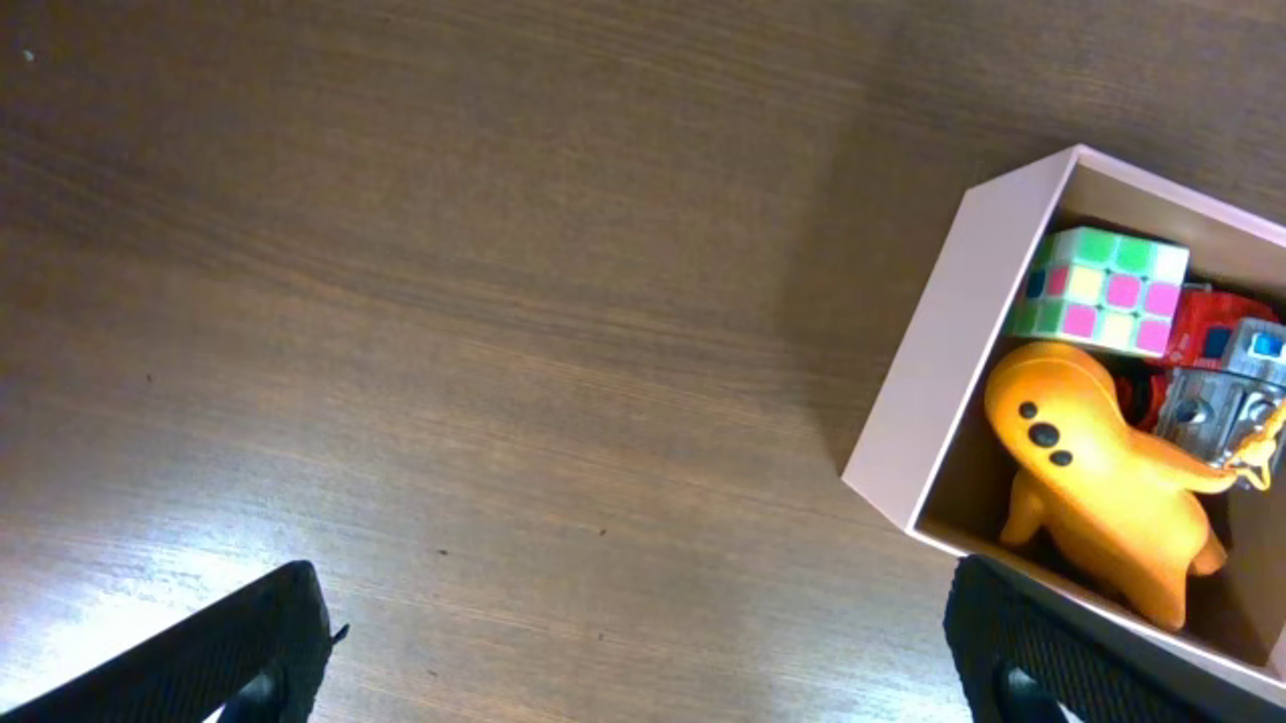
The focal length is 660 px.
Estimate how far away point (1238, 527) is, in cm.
33.9
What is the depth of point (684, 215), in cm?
38.7
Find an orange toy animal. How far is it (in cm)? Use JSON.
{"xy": [1110, 480], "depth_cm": 32.2}
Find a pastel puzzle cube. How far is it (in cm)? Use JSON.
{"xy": [1106, 278], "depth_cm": 32.7}
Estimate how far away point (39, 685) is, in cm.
41.3
